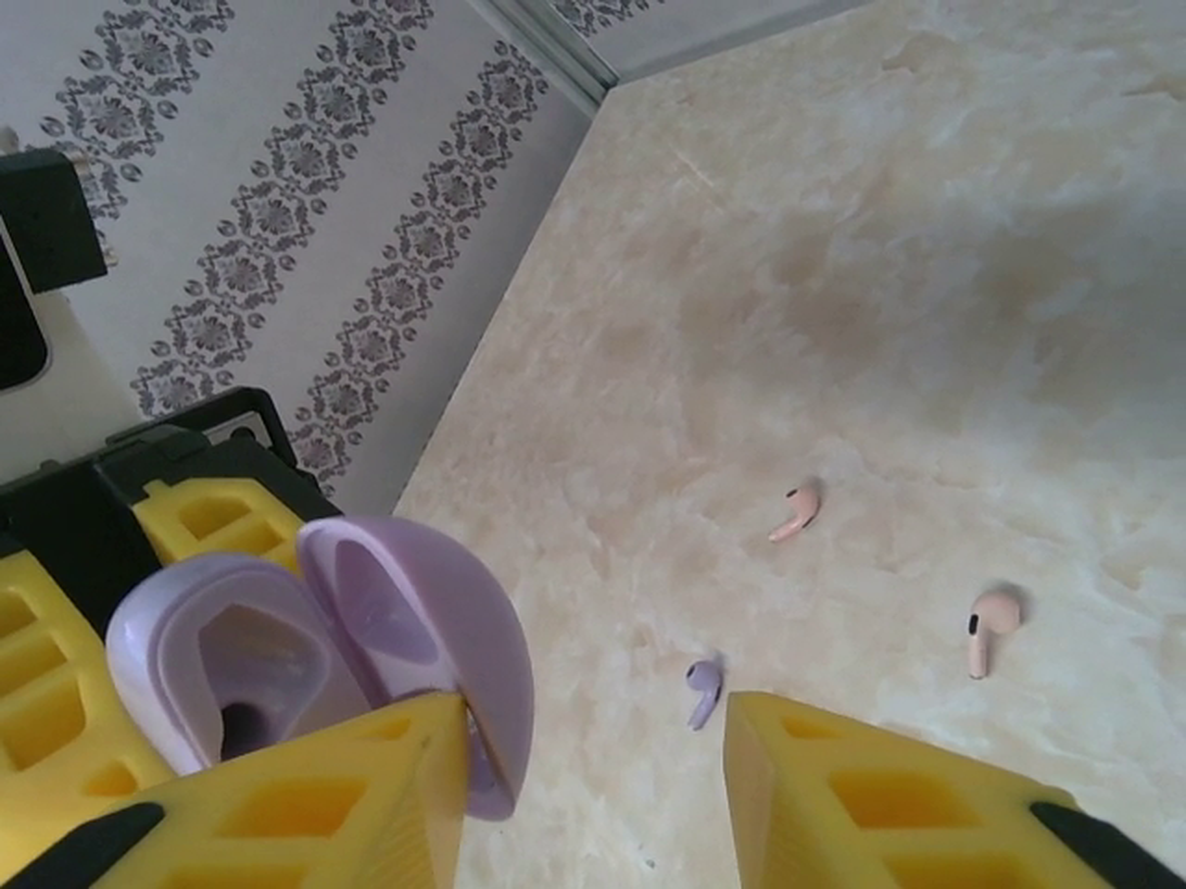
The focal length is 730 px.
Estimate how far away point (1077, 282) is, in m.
0.308
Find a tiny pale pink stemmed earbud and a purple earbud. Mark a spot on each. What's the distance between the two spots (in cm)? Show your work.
Tiny pale pink stemmed earbud: pixel (805, 499), depth ≈ 35.3 cm
Purple earbud: pixel (706, 676), depth ≈ 35.3 cm
Gap in the image plane ≈ 9.8 cm
Depth gap = 35.3 - 35.3 = 0.0 cm
Straight-line distance = √(gap in the image plane² + depth gap²) = √(9.8² + 0.0²) = 9.8 cm
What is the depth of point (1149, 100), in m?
0.318
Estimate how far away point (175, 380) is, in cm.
63.5
